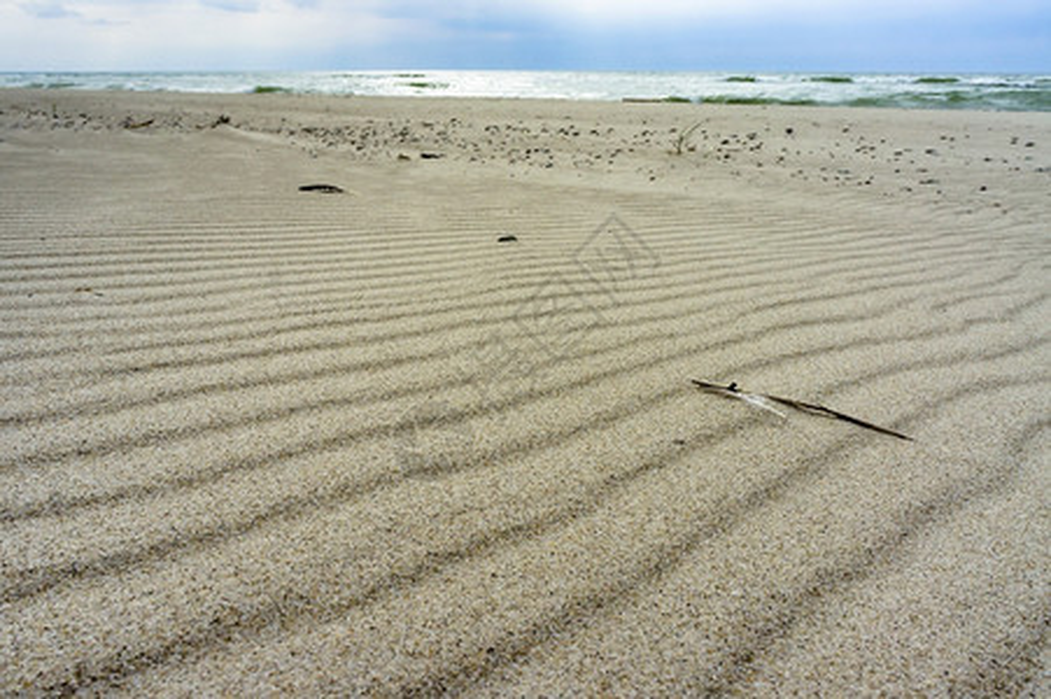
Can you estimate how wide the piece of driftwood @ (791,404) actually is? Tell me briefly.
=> 0.015 m, roughly.
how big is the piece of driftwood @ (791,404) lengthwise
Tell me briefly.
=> 0.200 m or so.
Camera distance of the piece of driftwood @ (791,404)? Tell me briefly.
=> Around 0.773 m.
